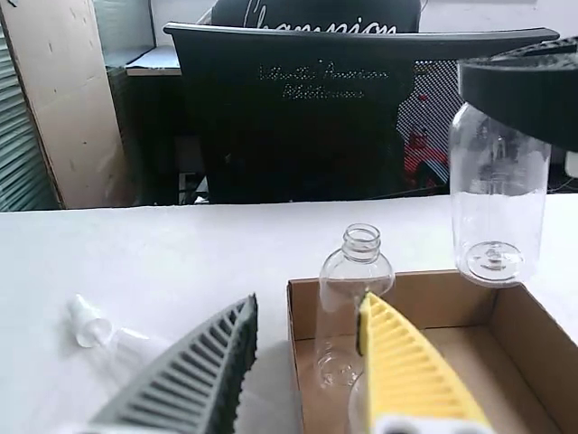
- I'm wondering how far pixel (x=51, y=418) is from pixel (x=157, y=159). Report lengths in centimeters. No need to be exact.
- approx. 191 cm
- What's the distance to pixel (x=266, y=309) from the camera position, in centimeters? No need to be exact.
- approx. 40 cm
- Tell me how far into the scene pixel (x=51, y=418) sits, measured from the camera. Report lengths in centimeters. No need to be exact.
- approx. 30 cm
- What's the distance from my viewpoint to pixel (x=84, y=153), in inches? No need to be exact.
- approx. 56 in
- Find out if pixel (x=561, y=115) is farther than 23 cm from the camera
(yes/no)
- no
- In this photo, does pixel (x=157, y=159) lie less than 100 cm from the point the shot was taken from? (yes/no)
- no
